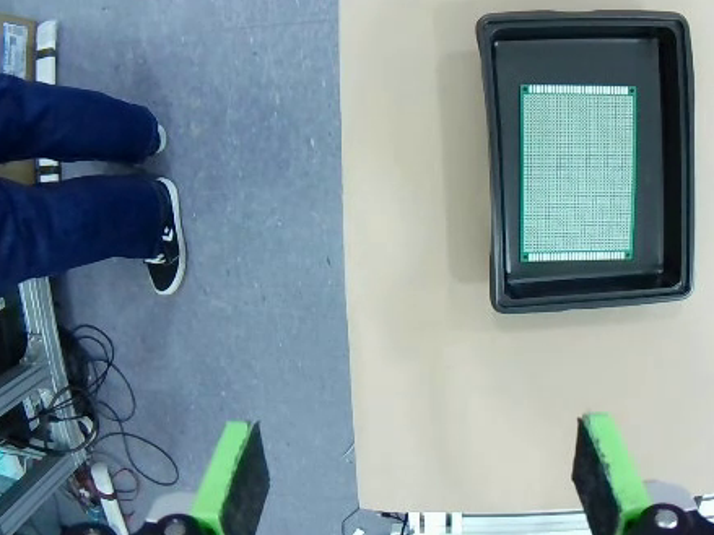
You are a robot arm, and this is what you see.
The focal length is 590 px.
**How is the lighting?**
Bright and fairly even

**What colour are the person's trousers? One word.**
Blue

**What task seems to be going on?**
A robot gripper seems to be about to handle a circuit board lying in a tray.

**Can you tell me whether the point at (x=322, y=353) or the point at (x=565, y=464) is closer to the camera?**
point at (x=565, y=464)

**I need the depth offset of the point at (x=104, y=415) relative to the point at (x=392, y=202), please. Answer in cm. Leave out the unit.**
117.4

**In this picture, how far from the camera is the point at (x=394, y=243), in cm? Leave out the unit.**
40.1

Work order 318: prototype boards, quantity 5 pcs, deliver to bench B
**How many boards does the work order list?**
5 pcs

**Say the depth of the pale green BCB at pixel (x=579, y=171). Answer in cm. Leave out the unit.**
36.7

